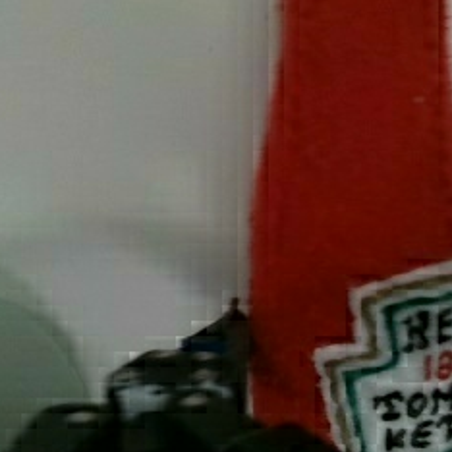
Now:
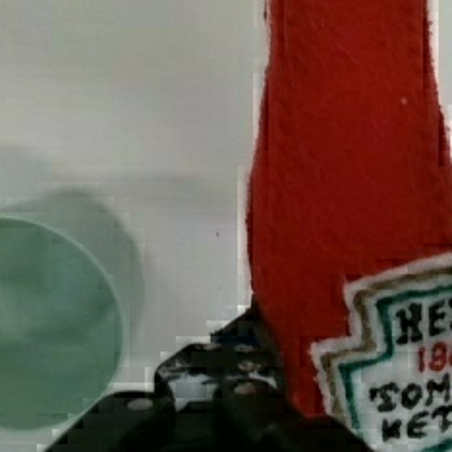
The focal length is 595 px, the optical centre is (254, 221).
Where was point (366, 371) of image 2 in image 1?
moved
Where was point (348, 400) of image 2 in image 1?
moved
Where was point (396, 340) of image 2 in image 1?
moved
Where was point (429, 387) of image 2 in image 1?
moved
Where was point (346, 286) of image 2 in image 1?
moved
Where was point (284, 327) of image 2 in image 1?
moved
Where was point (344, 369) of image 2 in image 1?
moved
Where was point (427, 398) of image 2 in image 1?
moved
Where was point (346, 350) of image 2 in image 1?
moved
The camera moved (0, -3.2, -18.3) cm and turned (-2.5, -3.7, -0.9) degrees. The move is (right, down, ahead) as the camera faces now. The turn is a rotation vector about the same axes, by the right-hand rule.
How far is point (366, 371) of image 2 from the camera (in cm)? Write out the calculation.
Same point in image 1: it moved, so can't triangulate
Estimated depth ≈ 13.1 cm
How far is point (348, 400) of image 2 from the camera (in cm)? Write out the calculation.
Same point in image 1: it moved, so can't triangulate
Estimated depth ≈ 13.0 cm
